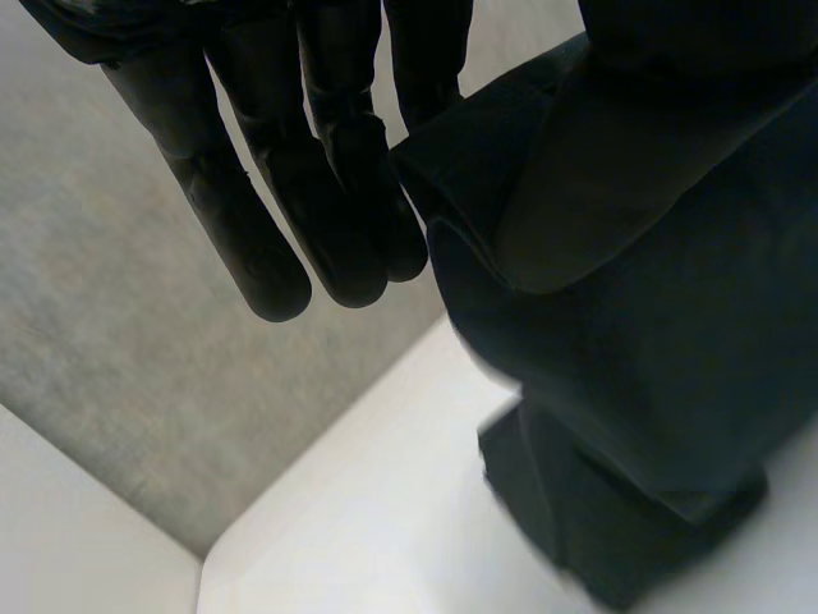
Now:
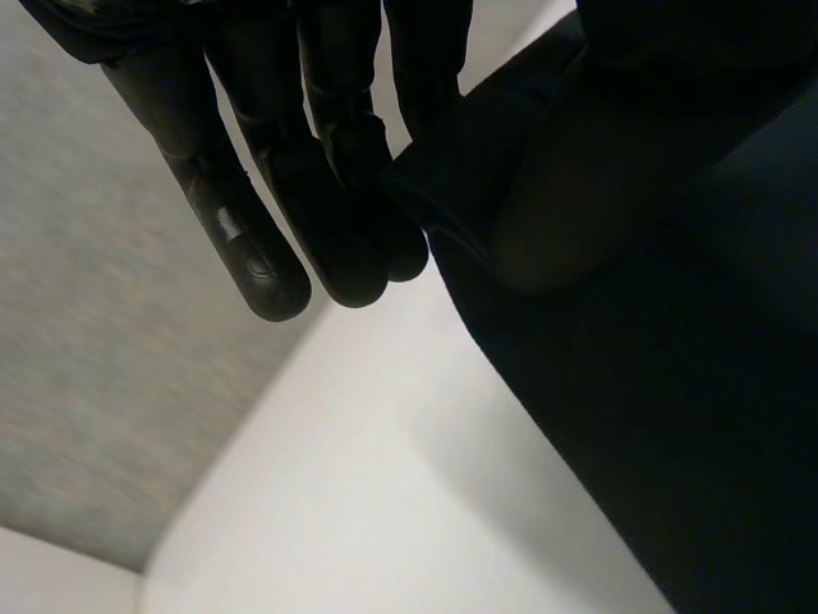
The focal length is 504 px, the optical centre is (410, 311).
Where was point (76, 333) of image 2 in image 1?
[200, 349]
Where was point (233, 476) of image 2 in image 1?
[295, 489]
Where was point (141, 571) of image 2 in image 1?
[203, 558]
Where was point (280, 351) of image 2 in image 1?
[349, 393]
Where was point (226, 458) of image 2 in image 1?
[290, 474]
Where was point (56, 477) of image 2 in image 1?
[158, 462]
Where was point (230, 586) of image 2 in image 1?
[288, 570]
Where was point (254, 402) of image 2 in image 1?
[320, 432]
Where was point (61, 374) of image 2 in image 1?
[182, 379]
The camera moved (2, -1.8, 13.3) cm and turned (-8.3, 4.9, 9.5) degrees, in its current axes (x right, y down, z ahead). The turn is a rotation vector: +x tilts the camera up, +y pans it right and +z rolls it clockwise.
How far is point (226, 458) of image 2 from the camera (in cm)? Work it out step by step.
Match in image 1: (290, 474)
Lens distortion: small
Corrected for the turn = (290, 474) rotated by (8.3, -4.9, -9.5) degrees = (272, 420)
Shift in x = 272 - 226 = 46 px
Pixels from centre = 272 - 410 = -138 px
Depth = (focal length * move right - pixels from centre * move ahead) / shift = (504 * 2 - (-138) * 13.3) / 46 = (1008 - (-1835.4)) / 46 = 2843.4 / 46 = 61.8 cm
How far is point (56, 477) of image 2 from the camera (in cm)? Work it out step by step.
Match in image 1: (158, 462)
Lens distortion: small
Corrected for the turn = (158, 462) rotated by (8.3, -4.9, -9.5) degrees = (136, 433)
Shift in x = 136 - 56 = 80 px
Pixels from centre = 136 - 410 = -274 px
Depth = (focal length * move right - pixels from centre * move ahead) / shift = (504 * 2 - (-274) * 13.3) / 80 = (1008 - (-3644.2)) / 80 = 4652.2 / 80 = 58.2 cm
